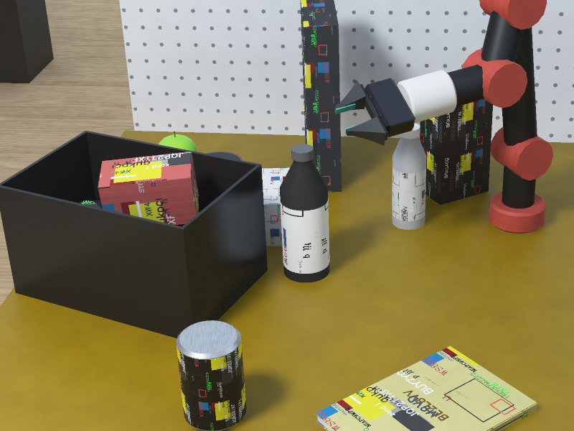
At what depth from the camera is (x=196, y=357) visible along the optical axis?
1.193 meters

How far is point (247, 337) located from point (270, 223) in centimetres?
24.3

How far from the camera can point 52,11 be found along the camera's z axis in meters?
5.362

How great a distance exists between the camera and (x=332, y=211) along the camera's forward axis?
1.708m

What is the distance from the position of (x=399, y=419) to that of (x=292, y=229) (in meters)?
0.354

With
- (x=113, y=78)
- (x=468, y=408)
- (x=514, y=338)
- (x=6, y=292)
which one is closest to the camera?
(x=468, y=408)

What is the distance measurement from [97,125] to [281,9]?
221.7cm

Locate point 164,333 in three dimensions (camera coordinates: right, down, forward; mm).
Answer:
(-162, 156, 1422)

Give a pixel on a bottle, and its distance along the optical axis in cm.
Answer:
(304, 219), 147.5 cm

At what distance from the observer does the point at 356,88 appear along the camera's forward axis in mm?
1463

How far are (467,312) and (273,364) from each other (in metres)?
0.278

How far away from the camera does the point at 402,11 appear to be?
1926mm

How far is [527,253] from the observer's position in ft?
5.146

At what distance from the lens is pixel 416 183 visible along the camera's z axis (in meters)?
1.610

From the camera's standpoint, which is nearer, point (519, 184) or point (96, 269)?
point (96, 269)

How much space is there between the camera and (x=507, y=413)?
1.234m

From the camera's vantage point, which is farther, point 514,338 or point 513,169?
point 513,169

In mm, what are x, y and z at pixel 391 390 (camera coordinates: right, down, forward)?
(124, 208, 1281)
